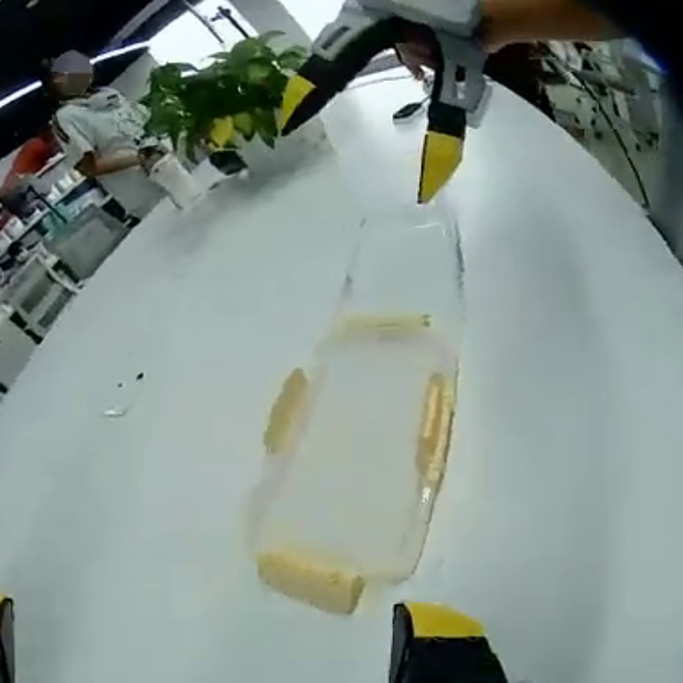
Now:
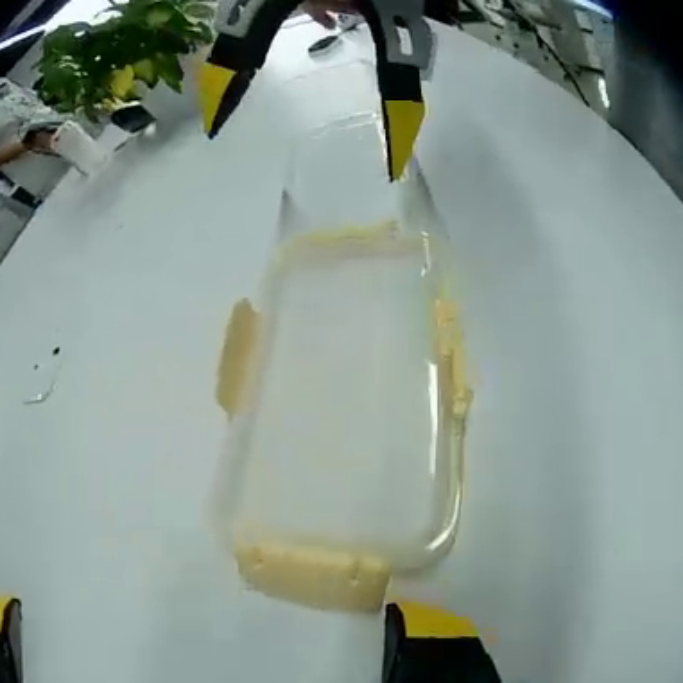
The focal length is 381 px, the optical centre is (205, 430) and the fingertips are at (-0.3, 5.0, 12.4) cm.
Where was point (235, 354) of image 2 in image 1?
[285, 404]
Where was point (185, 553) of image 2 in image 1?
[220, 556]
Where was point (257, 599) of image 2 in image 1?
[271, 598]
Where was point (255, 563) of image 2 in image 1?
[271, 567]
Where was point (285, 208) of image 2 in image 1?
[346, 290]
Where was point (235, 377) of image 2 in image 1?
[282, 423]
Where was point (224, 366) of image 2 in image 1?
[275, 413]
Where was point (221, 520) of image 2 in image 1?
[251, 534]
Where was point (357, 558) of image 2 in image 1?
[339, 568]
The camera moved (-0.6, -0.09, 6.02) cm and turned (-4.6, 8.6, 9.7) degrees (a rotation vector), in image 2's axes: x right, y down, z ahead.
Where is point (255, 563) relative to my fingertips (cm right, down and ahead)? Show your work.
In image 1: (271, 567)
Lens distortion: small
Without the rotation = (271, 567) rotated by (4.6, -8.6, -9.7) degrees = (231, 524)
Parallax in y = 524 - 563 = -39 px
Pixels from centre = 524 - 430 = 94 px
Depth = (focal length · move down - pixels from centre · move ahead) / parallax = (381 · (-0.09) - 94 · 6.02) / (-39) = (-34.29 - 565.88) / (-39) = -600.17 / (-39) = 15.4 cm
Right of the camera ≈ 2.1 cm
Down from the camera ≈ 5.7 cm
Offset = (right, down, depth) - fingertips = (2.1, 5.7, 15.4) - (-0.3, 5.0, 12.4) = (2.4, 0.7, 3.0) cm
Would closing now pinch that exact spot? no
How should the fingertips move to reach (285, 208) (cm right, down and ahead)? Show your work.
In image 1: (346, 290)
Lens distortion: too large to triangulate
Depth ≈ 25.1 cm
Right of the camera ≈ 6.2 cm
Down from the camera ≈ -16.9 cm
Offset = (right, down, depth) - fingertips = (6.2, -16.9, 25.1) - (-0.3, 5.0, 12.4) = (6.5, -21.9, 12.7) cm
Would closing now pinch that exact spot? no
